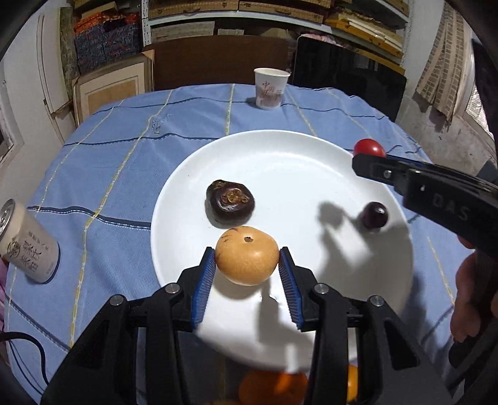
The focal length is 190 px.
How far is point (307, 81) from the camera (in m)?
1.009
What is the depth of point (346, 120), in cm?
37.6
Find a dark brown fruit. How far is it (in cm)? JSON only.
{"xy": [230, 203], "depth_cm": 16.6}
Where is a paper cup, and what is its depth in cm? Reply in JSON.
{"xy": [270, 80], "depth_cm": 30.9}
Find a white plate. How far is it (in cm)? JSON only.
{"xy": [308, 193], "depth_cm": 21.1}
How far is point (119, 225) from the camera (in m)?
0.175
